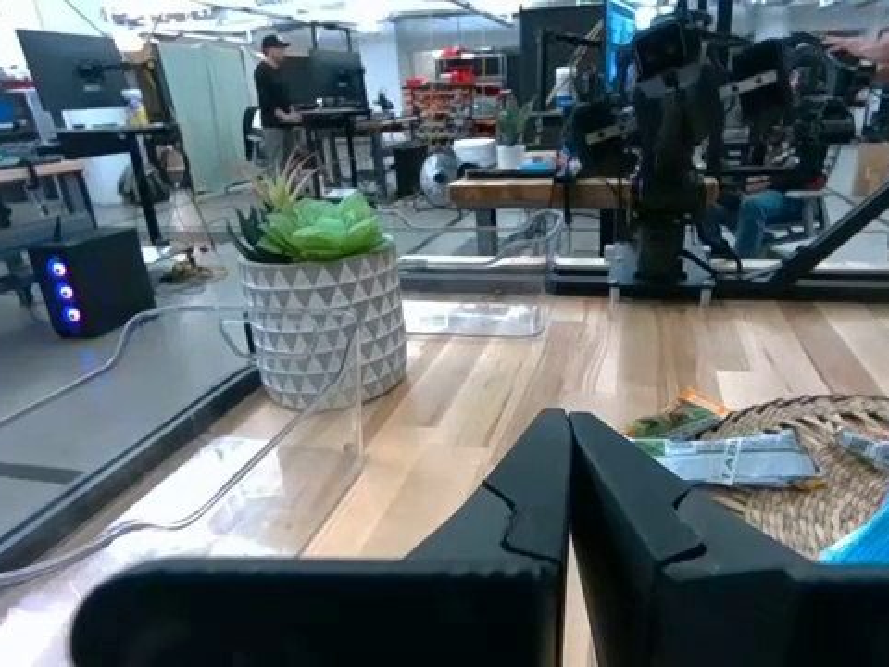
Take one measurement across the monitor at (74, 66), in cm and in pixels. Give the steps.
True size ≈ 59.3 cm
Opposite edges: (32, 73), (122, 60)
Size in the image = sqrt((122 - 32)^2 + (73 - 60)^2) = 91 px
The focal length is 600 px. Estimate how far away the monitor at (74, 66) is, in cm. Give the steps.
Distance from the camera = focal length * true size / size in the image = 600 * 59.3 / 91 = 391.0 cm
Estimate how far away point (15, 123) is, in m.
3.618
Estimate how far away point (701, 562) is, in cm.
5.7
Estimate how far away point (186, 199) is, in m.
4.878
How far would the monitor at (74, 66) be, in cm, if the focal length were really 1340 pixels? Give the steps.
Distance from the camera = focal length * true size / size in the image = 1340 * 59.3 / 91 = 873.2 cm
